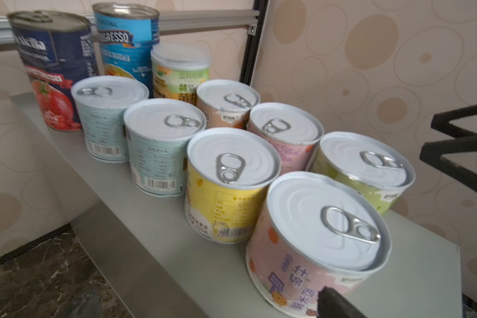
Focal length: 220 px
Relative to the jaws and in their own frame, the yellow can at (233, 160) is 21 millimeters right, 20 millimeters up and 97 millimeters forward.
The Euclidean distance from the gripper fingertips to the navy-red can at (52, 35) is 264 millimeters.
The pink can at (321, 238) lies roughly 77 millimeters from the fingertips.
